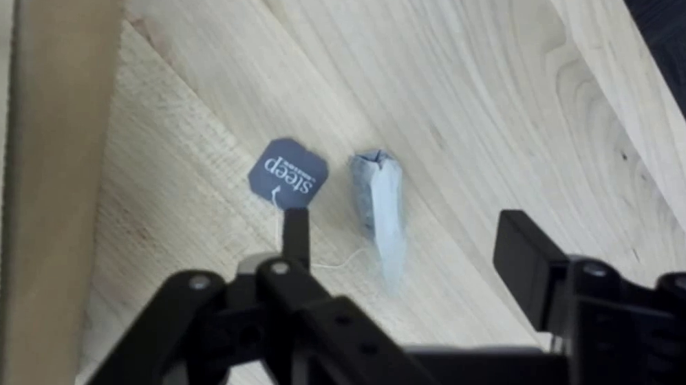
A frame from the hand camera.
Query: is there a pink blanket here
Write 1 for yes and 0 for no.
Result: 0
Query: Give a pixel on the small whitish tea bag, and its distance along the optical axis in cm.
Result: x=383, y=205, 21.1 cm
